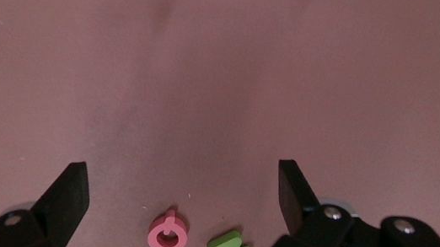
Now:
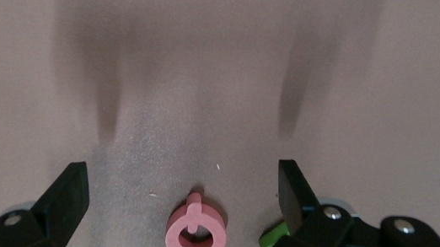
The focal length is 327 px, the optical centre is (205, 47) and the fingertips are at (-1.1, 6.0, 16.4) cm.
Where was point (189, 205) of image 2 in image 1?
[167, 217]
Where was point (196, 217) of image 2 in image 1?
[170, 225]
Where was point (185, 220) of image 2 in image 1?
[162, 226]
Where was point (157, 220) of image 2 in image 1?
[143, 223]
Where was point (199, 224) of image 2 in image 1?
[171, 230]
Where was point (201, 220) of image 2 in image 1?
[173, 227]
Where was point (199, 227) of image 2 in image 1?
[171, 231]
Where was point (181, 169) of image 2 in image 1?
[165, 194]
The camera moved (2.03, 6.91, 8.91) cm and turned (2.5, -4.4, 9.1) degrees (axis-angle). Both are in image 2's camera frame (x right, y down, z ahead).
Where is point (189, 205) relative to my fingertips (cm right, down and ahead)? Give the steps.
Match in image 1: (167, 217)
Lens distortion: small
With the camera's turn undone = (167, 217) rotated by (-2.5, 4.4, -9.1) degrees = (221, 237)
Parallax in x = 221 − 189 = 32 px
Pixels from centre = 221 − 205 = 16 px
Depth = (focal length × move right − pixels from centre × move ahead) / parallax = (327 × 2.03 − 16 × 8.91) / 32 = (663.81 − 142.56) / 32 = 521.25 / 32 = 16.3 cm
Right of the camera = (x − centre x) × depth / focal length = (189 − 205) × 16.3 / 327 = -0.8 cm
Down from the camera = (y − centre y) × depth / focal length = (205 − 47) × 16.3 / 327 = 7.9 cm
From the fingertips = (right, down, depth) − fingertips = (-0.8, 7.9, 16.3) − (-1.1, 6.0, 16.4) = (0.3, 1.9, -0.1) cm
Between the fingers? no
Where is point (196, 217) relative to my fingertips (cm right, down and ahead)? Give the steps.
Match in image 1: (170, 225)
Lens distortion: small
With the camera's turn undone = (170, 225) rotated by (-2.5, 4.4, -9.1) degrees = (225, 245)
Parallax in x = 225 − 196 = 29 px
Pixels from centre = 225 − 205 = 20 px
Depth = (focal length × move right − pixels from centre × move ahead) / parallax = (327 × 2.03 − 20 × 8.91) / 29 = (663.81 − 178.2) / 29 = 485.61 / 29 = 16.7 cm
Right of the camera = (x − centre x) × depth / focal length = (196 − 205) × 16.7 / 327 = -0.5 cm
Down from the camera = (y − centre y) × depth / focal length = (217 − 47) × 16.7 / 327 = 8.7 cm
From the fingertips = (right, down, depth) − fingertips = (-0.5, 8.7, 16.7) − (-1.1, 6.0, 16.4) = (0.6, 2.7, 0.3) cm
Between the fingers? no
